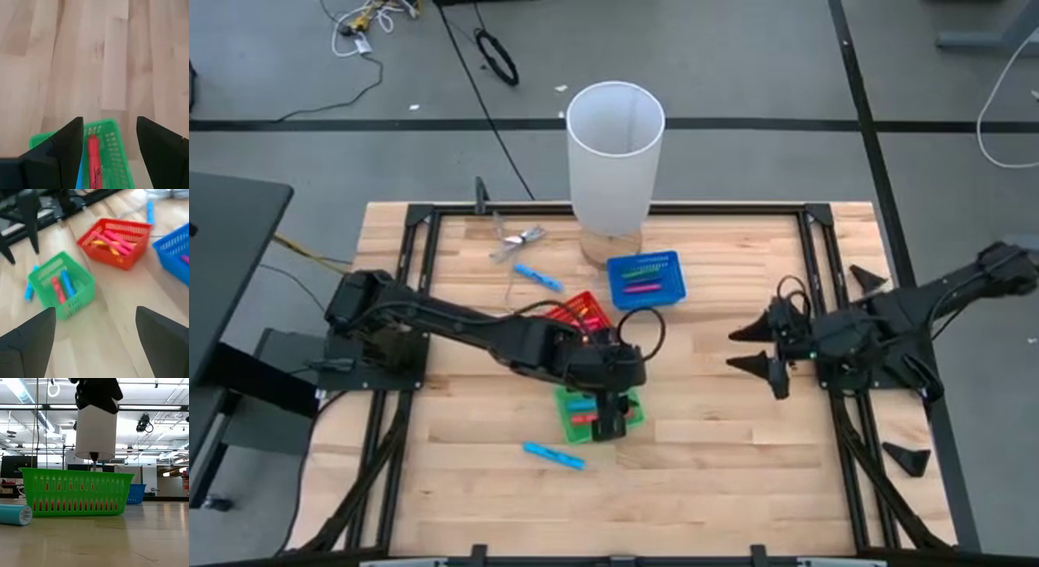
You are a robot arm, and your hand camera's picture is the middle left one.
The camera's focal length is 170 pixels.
- Compute the lateral displacement of the green basket seen at (62, 287) from the center of the fingertips. Answer in a sentence.
- My estimate is 5.6 centimeters left.
- If the hand keeps moving straight where it points, how far until the fingertips are level with the green basket seen at (62, 287)? Tell me briefly.
- Something like 30.2 centimeters.
